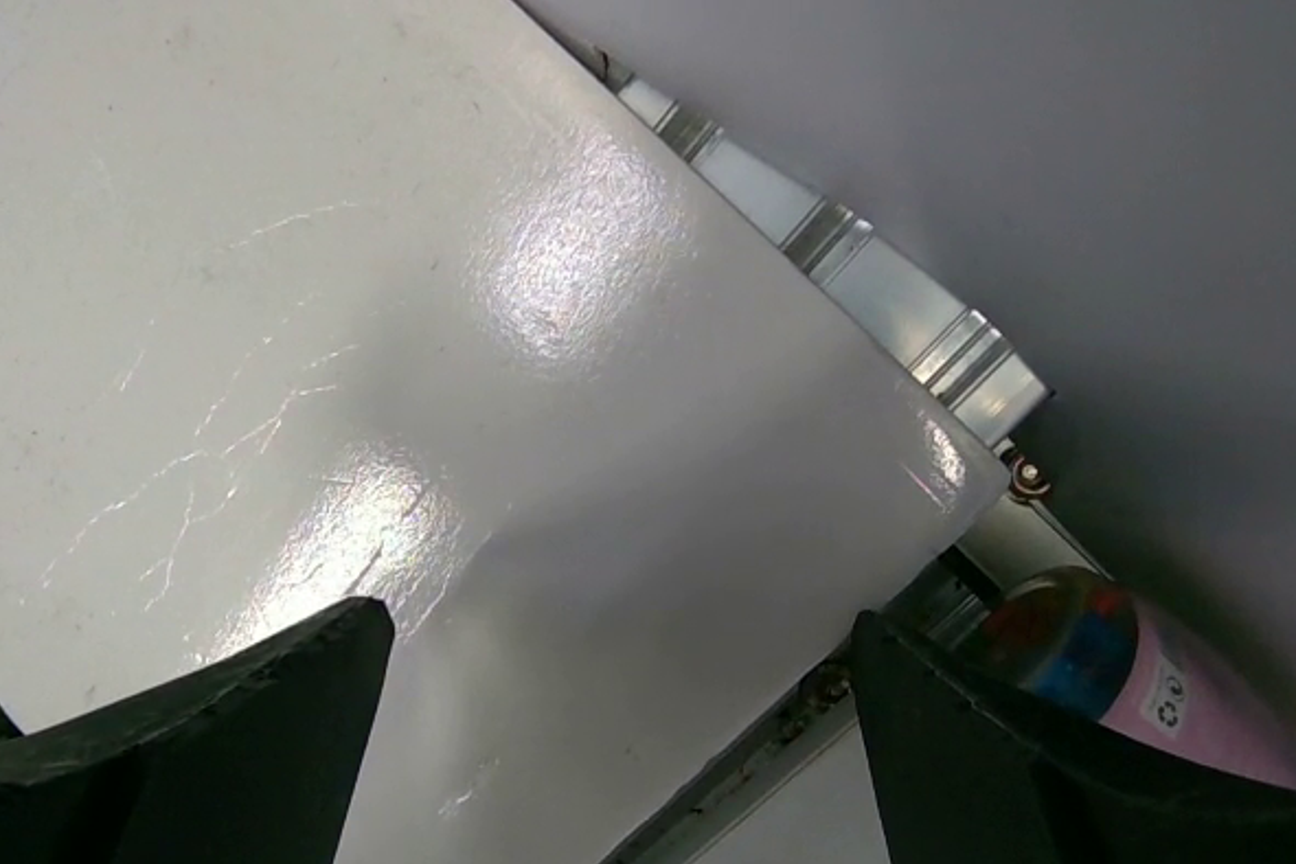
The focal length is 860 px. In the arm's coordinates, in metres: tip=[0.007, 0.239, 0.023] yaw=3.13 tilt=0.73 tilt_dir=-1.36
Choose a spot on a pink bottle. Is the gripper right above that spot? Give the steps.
Pink bottle: at (1088, 654)
Spot straight below the gripper: (624, 614)
Gap right in the image ~ 0.075 m
Gap up in the image ~ 0.002 m
Image right, in the arm's axes = (cos(yaw), sin(yaw)) = (cos(3.13), sin(3.13)) = (-1.000, 0.012)
Image up, in the arm's axes = (-sin(yaw), cos(yaw)) = (-0.012, -1.000)
Move = gap right * image right + gap up * image up = 0.075 * (-1.000, 0.012) + 0.002 * (-0.012, -1.000) = (-0.075, -0.001) m
Goal = tip + move = (0.007, 0.239) + (-0.075, -0.001) = (-0.068, 0.238) m
Length of the move = sqrt((-0.075)**2 + (-0.001)**2) = 0.075 m
Lined up (within 0.02 m)? 0.075 >= 0.02, so no
